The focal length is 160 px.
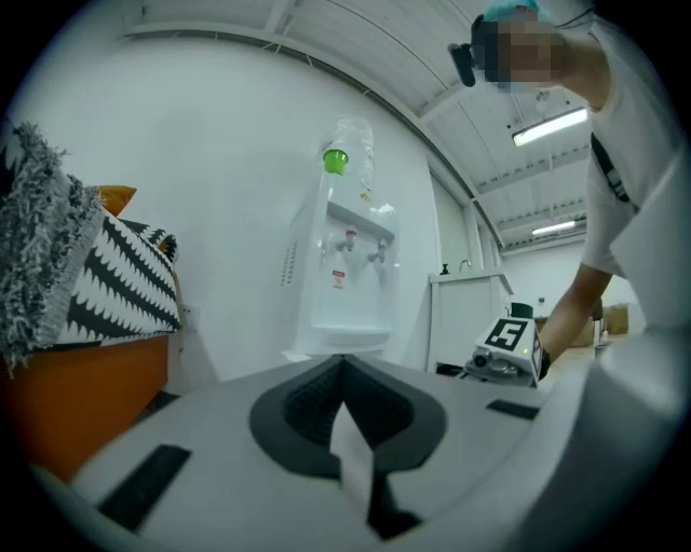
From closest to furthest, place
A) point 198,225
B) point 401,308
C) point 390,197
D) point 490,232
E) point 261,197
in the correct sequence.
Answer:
point 198,225
point 261,197
point 401,308
point 390,197
point 490,232

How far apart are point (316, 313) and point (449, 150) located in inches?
115.24

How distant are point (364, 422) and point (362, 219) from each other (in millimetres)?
425

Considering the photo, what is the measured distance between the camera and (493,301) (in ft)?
2.458

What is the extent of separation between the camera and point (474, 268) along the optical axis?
7.679ft

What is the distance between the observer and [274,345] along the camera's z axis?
1.735ft

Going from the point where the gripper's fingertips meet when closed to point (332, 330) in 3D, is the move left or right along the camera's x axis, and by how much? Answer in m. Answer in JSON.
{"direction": "left", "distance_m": 0.034}

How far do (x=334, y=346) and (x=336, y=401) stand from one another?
23.7 cm

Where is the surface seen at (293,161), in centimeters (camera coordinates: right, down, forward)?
(-25.4, -56.3, 67.9)

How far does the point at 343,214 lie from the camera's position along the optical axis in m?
0.404

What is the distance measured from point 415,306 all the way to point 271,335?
84.5 centimetres

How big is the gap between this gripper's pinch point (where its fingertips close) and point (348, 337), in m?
0.234

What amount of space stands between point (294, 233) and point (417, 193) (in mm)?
1253

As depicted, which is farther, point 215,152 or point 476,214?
point 476,214

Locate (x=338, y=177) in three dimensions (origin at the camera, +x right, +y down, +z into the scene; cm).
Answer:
(-1.8, -26.4, 39.4)

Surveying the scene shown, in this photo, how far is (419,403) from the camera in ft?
0.174

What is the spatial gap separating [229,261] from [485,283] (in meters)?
1.290

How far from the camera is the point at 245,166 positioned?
55.5 centimetres

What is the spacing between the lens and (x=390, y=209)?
0.496 meters

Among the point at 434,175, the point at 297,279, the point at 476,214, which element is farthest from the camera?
the point at 476,214

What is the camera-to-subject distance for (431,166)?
1.909m

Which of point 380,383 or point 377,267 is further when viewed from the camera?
point 377,267

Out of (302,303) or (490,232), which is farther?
(490,232)

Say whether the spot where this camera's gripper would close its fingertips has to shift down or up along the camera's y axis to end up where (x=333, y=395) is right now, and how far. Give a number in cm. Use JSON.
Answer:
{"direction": "down", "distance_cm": 2.5}

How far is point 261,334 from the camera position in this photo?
0.520 m

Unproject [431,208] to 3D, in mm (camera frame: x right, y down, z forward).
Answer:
(810, -637, 1364)

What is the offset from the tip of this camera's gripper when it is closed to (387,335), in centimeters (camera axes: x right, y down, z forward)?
(10.4, 10.7, 30.4)
